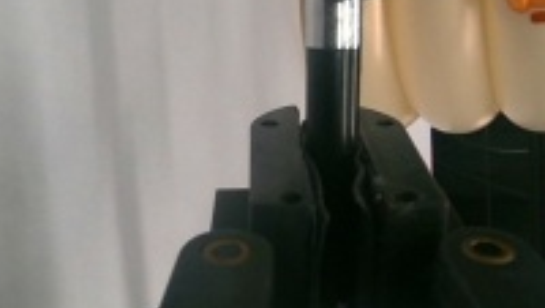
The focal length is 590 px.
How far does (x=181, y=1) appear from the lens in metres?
0.153

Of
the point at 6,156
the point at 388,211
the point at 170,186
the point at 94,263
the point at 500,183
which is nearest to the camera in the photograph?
the point at 388,211

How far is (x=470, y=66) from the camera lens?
0.203 metres

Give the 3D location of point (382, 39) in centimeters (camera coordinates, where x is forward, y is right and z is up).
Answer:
(21.1, 4.0, 4.1)

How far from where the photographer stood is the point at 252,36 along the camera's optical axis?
7.45 inches

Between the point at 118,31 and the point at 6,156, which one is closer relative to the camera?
the point at 6,156

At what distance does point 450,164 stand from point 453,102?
1.679 m

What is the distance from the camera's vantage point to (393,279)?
0.077 meters

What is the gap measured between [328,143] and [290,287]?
0.077ft

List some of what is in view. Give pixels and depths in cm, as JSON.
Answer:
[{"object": "black barrel", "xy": [331, 80], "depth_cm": 8.9}, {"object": "holder", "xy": [472, 50], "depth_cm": 19.9}]

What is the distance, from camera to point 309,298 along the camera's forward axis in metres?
0.079

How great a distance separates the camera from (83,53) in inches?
4.80

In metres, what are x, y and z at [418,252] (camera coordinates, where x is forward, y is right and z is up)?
(0.076, 0.018, -0.012)

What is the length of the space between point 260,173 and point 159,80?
0.226 feet

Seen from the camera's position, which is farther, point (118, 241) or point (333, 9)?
point (118, 241)

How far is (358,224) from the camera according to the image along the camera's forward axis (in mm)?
84

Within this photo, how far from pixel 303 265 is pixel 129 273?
72 mm

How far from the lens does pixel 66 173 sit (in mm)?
119
